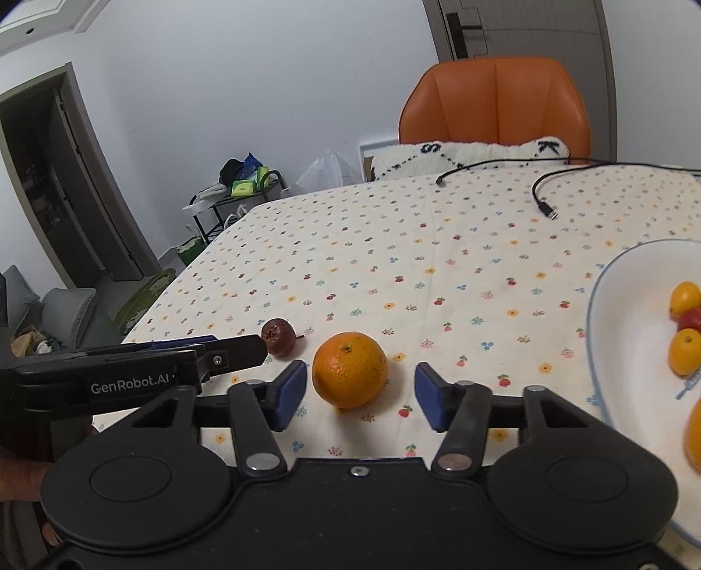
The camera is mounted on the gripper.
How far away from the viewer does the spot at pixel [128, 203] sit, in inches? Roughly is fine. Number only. 83
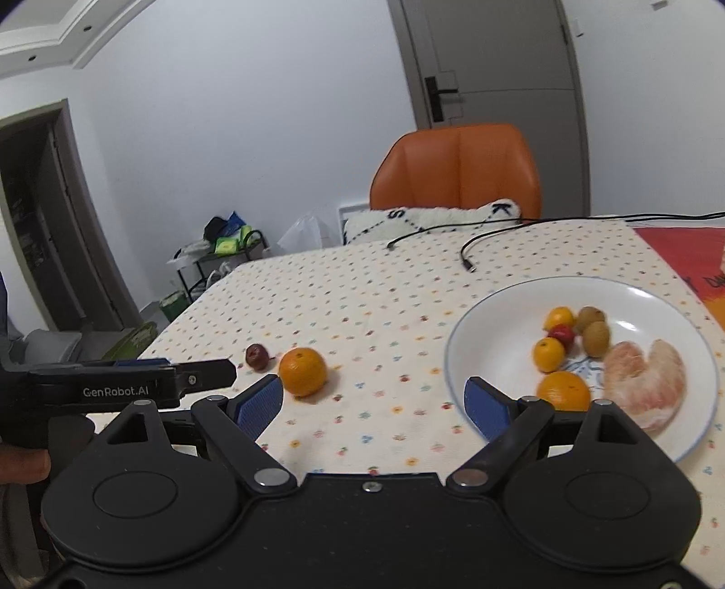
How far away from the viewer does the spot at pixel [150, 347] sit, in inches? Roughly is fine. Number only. 16
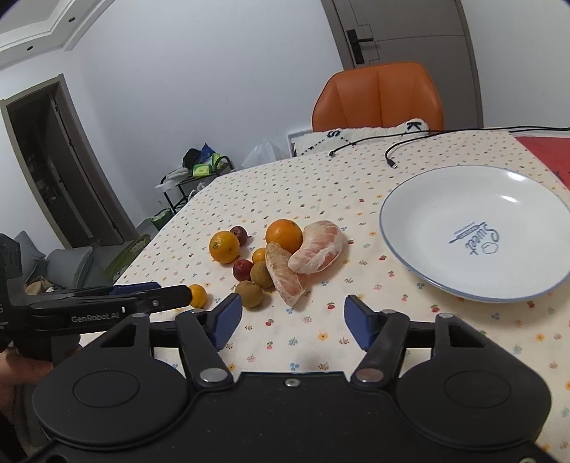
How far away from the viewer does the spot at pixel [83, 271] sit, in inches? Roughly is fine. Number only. 47
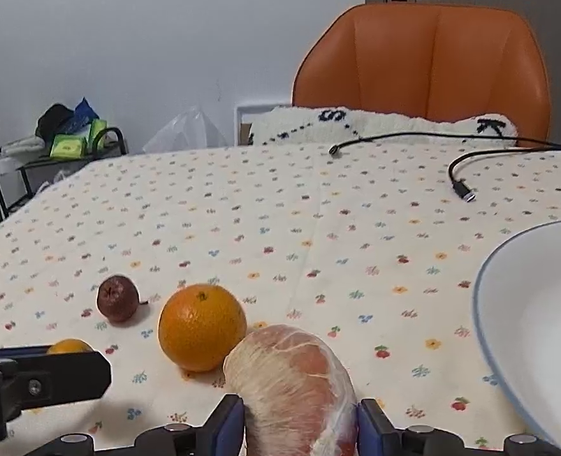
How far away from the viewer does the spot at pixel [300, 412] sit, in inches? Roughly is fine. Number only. 5
